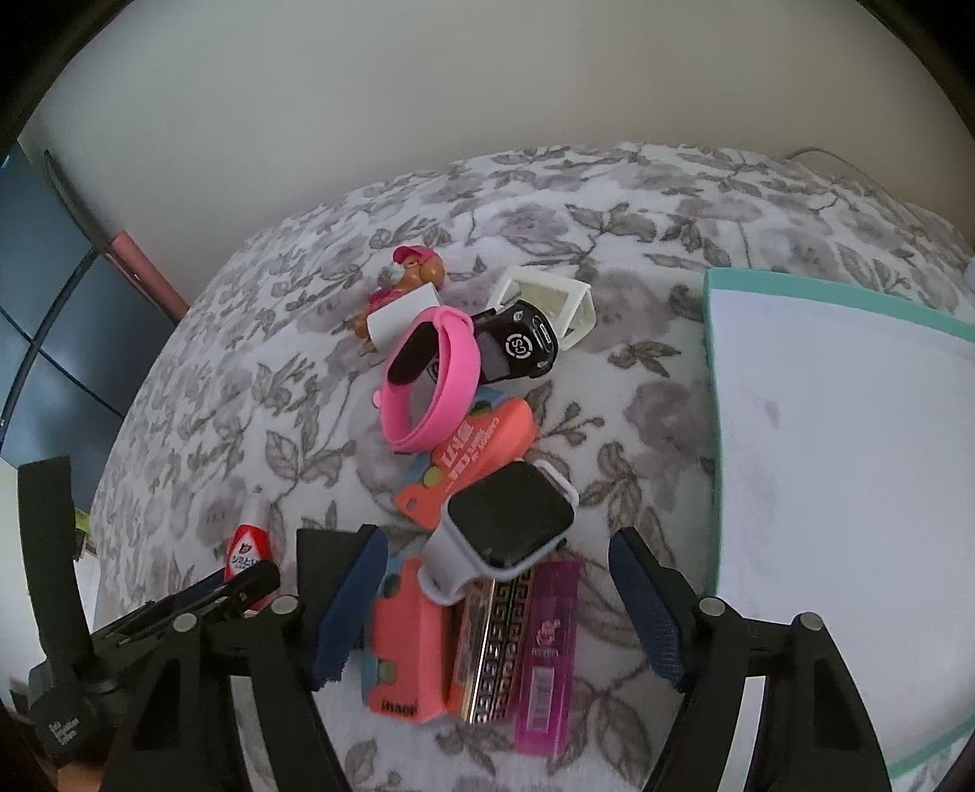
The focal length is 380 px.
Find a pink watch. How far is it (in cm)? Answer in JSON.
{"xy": [442, 334], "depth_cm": 14.4}
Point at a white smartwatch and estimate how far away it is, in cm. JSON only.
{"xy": [503, 523], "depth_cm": 11.5}
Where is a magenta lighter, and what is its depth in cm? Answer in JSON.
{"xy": [546, 653], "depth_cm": 11.9}
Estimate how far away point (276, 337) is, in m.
0.28
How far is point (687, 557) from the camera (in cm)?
12.8
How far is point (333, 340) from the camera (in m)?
0.27
